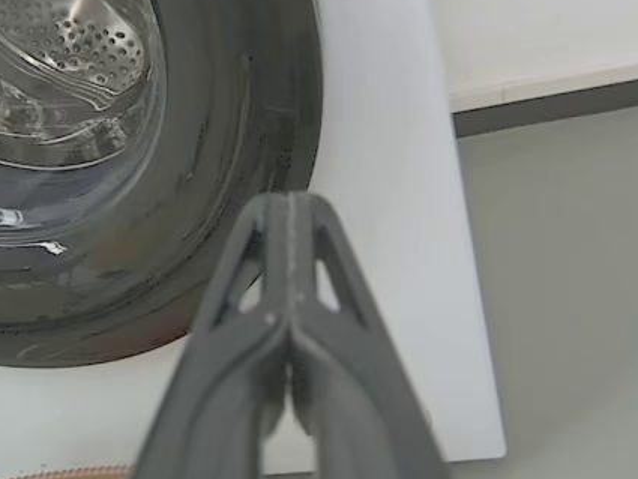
the point at column 111, row 221 observed depth ... 50.9 centimetres
the point at column 288, row 107 observed depth ... 41.8 centimetres
the point at column 628, row 361 observed depth ... 76.2 centimetres
the point at column 583, row 323 observed depth ... 81.3 centimetres
the point at column 589, row 200 observed depth ... 96.9 centimetres
